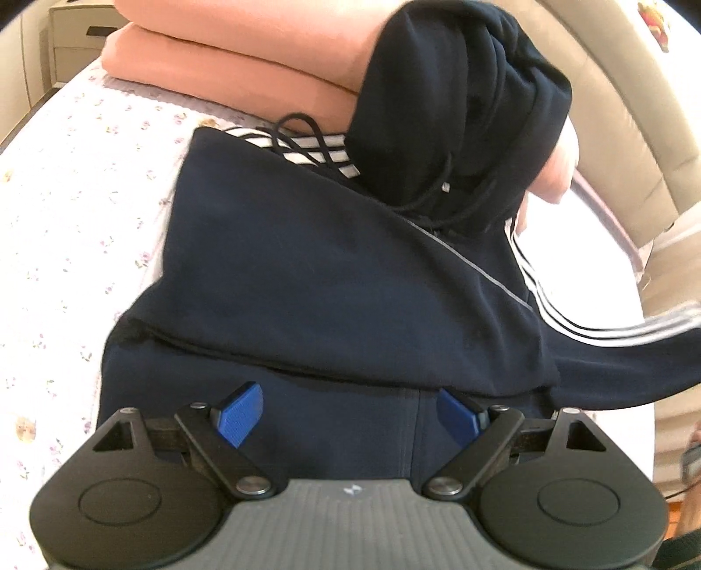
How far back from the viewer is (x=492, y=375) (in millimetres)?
319

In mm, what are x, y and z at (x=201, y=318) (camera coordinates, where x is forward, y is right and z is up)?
(203, -101, -4)

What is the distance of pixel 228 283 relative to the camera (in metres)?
0.22

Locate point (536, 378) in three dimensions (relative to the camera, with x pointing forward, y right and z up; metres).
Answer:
(0.349, 0.225, -0.081)

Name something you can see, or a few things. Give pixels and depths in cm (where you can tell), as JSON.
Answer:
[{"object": "dark blue hoodie", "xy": [333, 281], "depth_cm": 26.3}, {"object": "bed sheet", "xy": [79, 197]}, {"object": "striped sleeve", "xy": [622, 347]}]

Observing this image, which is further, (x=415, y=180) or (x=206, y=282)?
(x=415, y=180)

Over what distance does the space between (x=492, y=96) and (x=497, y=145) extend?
52 millimetres

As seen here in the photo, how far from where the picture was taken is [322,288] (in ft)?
0.84

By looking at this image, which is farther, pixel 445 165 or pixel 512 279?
pixel 512 279

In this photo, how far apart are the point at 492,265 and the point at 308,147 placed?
0.816ft

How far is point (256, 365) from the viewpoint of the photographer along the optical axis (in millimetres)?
215

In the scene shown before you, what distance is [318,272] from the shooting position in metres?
0.26

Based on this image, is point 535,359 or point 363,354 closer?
point 363,354

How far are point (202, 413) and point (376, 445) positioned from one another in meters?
0.17

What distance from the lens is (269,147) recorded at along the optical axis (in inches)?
11.24

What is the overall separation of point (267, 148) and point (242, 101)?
0.218 ft

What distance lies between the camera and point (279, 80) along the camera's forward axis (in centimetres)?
25.5

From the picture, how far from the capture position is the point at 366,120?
0.821 ft
